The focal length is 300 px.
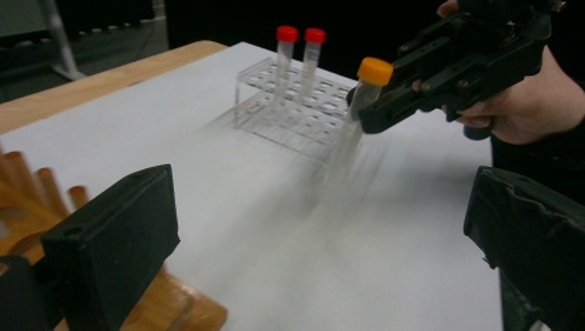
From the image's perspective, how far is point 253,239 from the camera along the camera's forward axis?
0.27 metres

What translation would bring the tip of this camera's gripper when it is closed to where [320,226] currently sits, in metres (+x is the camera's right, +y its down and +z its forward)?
(0.017, 0.051, 0.174)

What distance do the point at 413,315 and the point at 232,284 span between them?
14.3 centimetres

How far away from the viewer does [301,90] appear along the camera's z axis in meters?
0.35

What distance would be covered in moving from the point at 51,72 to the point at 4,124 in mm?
1615

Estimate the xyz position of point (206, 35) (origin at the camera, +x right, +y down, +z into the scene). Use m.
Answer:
(-0.425, -0.645, 1.470)

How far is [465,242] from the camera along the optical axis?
300 millimetres

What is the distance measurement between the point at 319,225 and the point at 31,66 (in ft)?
6.63

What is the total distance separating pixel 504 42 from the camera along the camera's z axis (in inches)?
7.74

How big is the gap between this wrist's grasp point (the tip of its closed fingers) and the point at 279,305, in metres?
0.15

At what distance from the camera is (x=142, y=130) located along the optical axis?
0.36 m

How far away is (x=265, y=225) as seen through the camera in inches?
10.97

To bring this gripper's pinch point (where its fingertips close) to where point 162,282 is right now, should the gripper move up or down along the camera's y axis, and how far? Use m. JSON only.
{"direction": "down", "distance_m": 0.046}

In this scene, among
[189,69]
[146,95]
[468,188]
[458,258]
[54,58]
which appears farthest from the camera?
[54,58]

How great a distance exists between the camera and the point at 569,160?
10.76 inches

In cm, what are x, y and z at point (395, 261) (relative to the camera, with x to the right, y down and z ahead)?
(9.3, 8.6, 26.9)

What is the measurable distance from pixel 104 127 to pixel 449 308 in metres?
0.40

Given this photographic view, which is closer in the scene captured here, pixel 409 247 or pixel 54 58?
pixel 409 247

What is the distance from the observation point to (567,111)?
0.23 meters

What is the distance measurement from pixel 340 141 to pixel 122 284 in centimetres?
19.0

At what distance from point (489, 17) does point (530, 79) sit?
0.06 meters

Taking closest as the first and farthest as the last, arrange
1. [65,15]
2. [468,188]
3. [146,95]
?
[468,188] < [146,95] < [65,15]

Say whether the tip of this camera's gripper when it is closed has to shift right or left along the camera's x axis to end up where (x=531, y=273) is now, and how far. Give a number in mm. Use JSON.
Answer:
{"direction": "right", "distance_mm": 45}

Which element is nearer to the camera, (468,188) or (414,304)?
(414,304)

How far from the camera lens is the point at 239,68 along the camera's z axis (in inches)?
21.05

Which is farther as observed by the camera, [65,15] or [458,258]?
[65,15]

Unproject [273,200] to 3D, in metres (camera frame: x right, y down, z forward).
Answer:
(-0.019, 0.035, 0.305)
